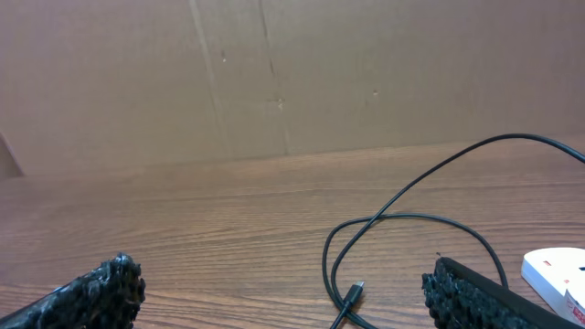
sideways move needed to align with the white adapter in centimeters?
right by 23.7 cm

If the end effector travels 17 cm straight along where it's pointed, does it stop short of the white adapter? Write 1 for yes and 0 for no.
0

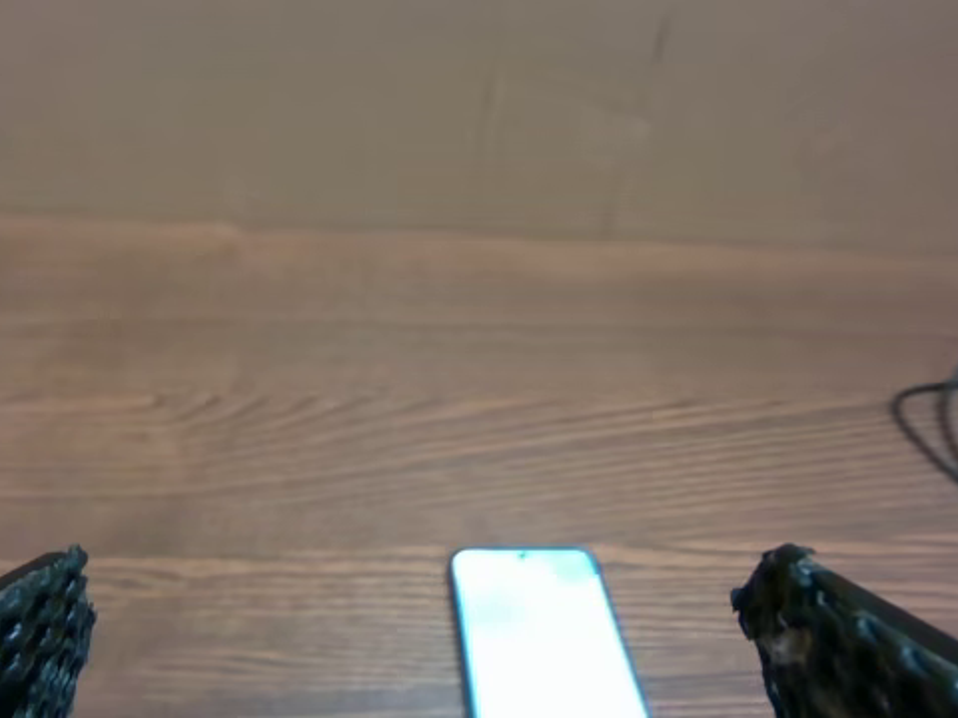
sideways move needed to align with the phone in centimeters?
right by 6.7 cm

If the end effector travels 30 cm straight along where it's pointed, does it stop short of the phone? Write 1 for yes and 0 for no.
0

